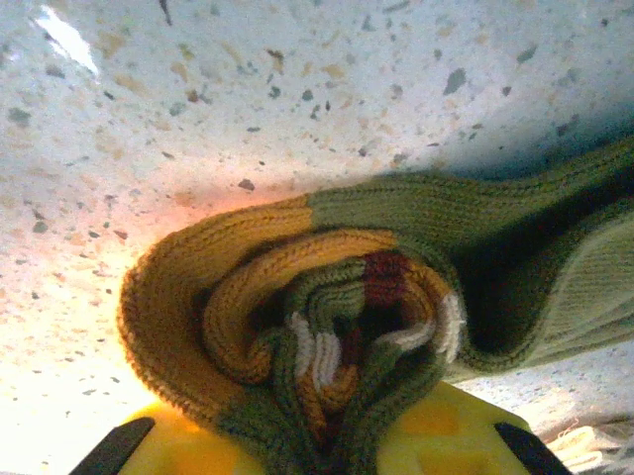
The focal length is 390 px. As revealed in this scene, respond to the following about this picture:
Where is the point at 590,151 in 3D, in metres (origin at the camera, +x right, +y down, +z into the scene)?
(0.054, -0.017, 0.075)

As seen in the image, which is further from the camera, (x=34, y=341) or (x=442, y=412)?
(x=34, y=341)

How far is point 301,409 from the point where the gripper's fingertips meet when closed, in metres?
0.029

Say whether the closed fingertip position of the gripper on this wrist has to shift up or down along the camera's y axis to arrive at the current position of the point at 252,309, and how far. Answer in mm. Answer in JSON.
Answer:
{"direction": "up", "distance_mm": 21}

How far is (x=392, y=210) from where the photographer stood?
7.3cm

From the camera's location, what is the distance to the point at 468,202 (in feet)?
0.237

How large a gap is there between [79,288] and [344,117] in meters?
0.067

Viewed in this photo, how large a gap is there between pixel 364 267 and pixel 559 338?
6.4cm

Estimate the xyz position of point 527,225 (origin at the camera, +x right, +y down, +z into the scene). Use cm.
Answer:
(4.2, -0.2, 7.7)

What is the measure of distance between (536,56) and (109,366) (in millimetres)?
121

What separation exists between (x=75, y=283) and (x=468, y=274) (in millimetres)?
86

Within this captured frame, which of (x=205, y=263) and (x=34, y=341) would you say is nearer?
(x=205, y=263)

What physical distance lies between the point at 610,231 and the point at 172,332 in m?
0.082

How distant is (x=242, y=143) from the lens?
6.5 centimetres

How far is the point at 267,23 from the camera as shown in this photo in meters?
0.053

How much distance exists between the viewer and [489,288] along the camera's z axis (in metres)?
0.087

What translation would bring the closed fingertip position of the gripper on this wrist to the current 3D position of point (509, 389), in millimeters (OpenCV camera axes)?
(81, 31, 70)

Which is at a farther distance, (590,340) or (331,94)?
(590,340)

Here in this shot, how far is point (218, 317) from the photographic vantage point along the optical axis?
2.73 inches

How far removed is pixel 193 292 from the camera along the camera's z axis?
0.234 ft

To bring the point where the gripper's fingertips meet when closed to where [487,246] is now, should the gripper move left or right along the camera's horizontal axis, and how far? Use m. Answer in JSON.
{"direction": "right", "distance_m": 0.035}

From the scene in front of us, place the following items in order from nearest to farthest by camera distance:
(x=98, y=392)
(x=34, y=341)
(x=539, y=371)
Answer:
(x=34, y=341) < (x=98, y=392) < (x=539, y=371)

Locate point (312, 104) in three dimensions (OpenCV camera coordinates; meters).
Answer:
(-0.001, -0.021, 0.062)

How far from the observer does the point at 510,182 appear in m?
0.072

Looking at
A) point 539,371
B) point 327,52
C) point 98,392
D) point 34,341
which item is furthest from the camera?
point 539,371

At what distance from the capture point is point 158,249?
68mm

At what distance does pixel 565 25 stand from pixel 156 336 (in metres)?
0.083
